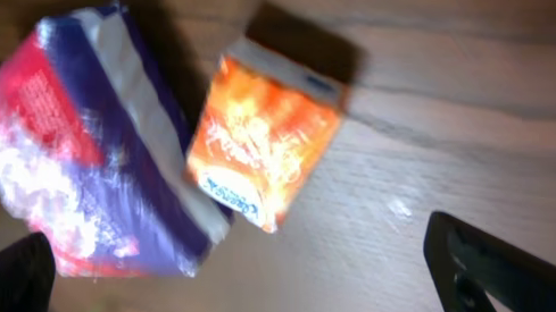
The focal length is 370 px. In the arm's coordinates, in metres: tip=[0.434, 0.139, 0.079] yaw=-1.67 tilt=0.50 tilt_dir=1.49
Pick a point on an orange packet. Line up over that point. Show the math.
Orange packet: at (272, 116)
Spot straight below the gripper: (296, 160)
Gap right in the image ≈ -0.012 m
Gap up in the image ≈ 0.016 m
Image right, in the arm's axes = (cos(yaw), sin(yaw)) = (cos(-1.67), sin(-1.67)) = (-0.099, -0.995)
Image up, in the arm's axes = (-sin(yaw), cos(yaw)) = (0.995, -0.099)
Move = gap right * image right + gap up * image up = -0.012 * (-0.099, -0.995) + 0.016 * (0.995, -0.099) = (0.017, 0.010) m
Target = tip + move = (0.434, 0.139) + (0.017, 0.010) = (0.451, 0.149) m
Distance to move = sqrt(0.017^2 + 0.010^2) = 0.01972 m
Lined up to begin with (within 0.02 m)? 0.01972 < 0.02, so yes
